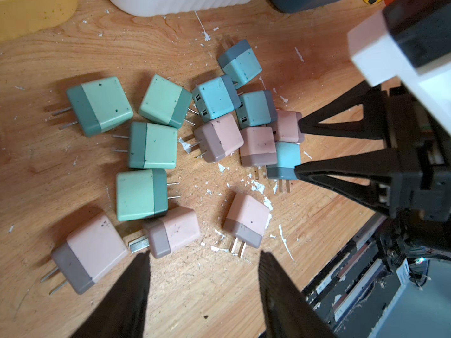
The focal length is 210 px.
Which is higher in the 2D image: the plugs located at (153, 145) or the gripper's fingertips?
the plugs located at (153, 145)
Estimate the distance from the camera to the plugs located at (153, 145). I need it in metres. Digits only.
0.204
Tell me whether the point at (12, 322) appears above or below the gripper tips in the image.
below
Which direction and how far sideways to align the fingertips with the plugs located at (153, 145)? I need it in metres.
left 0.046
